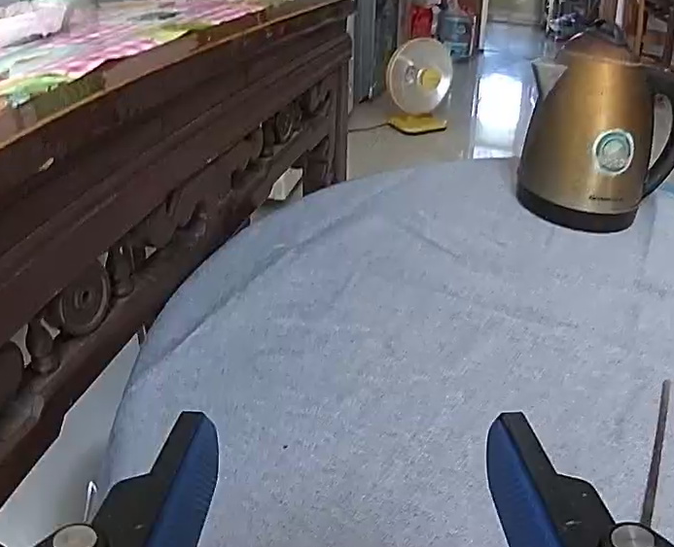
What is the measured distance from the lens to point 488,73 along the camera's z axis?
149.52 inches

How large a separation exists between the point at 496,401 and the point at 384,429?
9.0 cm

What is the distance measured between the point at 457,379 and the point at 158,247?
282 mm

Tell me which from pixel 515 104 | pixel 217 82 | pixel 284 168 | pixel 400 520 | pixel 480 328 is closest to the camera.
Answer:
pixel 400 520

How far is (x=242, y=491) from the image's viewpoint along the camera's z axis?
0.357 meters

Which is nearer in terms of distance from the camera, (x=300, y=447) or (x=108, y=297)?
(x=300, y=447)

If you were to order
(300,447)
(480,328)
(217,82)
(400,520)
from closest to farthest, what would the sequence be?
(400,520), (300,447), (480,328), (217,82)

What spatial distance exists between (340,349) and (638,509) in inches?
10.23

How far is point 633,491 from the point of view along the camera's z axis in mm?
349

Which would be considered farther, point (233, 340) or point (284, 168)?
point (284, 168)

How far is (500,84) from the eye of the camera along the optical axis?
3.550m

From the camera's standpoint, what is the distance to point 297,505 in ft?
1.145

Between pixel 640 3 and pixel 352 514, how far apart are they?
4.587 m

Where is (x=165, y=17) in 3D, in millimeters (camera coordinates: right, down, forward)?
(-223, -333, 704)

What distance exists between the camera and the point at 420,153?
247.8cm

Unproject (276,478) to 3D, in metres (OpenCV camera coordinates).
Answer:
(-0.039, 0.132, 0.368)

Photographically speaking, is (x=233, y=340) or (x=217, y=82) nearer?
(x=233, y=340)

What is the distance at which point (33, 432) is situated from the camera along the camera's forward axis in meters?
0.377

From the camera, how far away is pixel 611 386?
0.437 metres

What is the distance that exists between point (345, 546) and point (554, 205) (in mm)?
484

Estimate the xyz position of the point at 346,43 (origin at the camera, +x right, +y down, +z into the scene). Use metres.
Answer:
(0.016, -0.389, 0.957)

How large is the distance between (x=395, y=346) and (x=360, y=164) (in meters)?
1.942

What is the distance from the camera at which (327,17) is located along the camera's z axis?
2.692 ft
